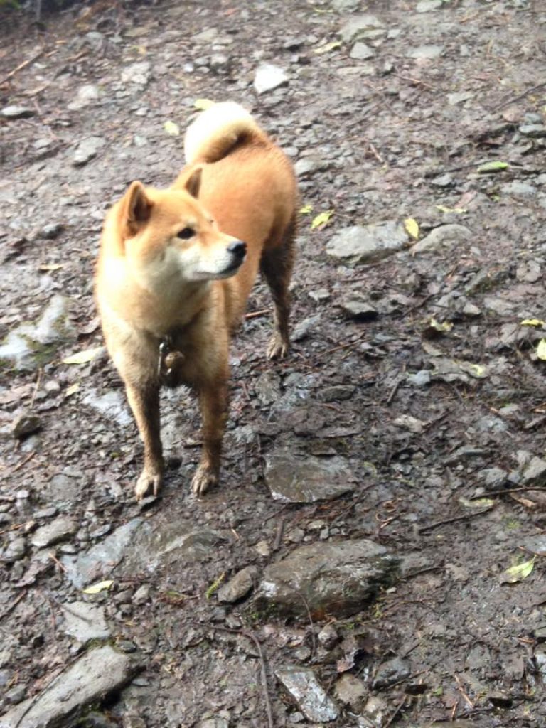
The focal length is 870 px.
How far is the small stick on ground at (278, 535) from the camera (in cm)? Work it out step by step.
Edges: (282, 520), (274, 550)
Physical span ≈ 13.0 cm
Span in pixels = √((282 - 274)² + (550 - 520)²) = 31 px
Distance = focal length × physical span / span in pixels = 870 × 13.0 / 31 = 364.8 cm
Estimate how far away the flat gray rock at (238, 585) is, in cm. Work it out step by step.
Edges: (218, 602), (256, 567)
Physical span ≈ 20.2 cm
Span in pixels = √((256 - 218)² + (602 - 567)²) = 52 px
Distance = focal length × physical span / span in pixels = 870 × 20.2 / 52 = 338.0 cm
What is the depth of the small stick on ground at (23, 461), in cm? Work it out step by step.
Edges: (13, 471), (35, 451)
Physical span ≈ 14.1 cm
Span in pixels = √((35 - 13)² + (471 - 451)²) = 30 px
Distance = focal length × physical span / span in pixels = 870 × 14.1 / 30 = 408.9 cm
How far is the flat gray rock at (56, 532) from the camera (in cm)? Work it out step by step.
Edges: (31, 545), (75, 521)
Physical span ≈ 21.6 cm
Span in pixels = √((75 - 31)² + (545 - 521)²) = 50 px
Distance = focal length × physical span / span in pixels = 870 × 21.6 / 50 = 375.8 cm
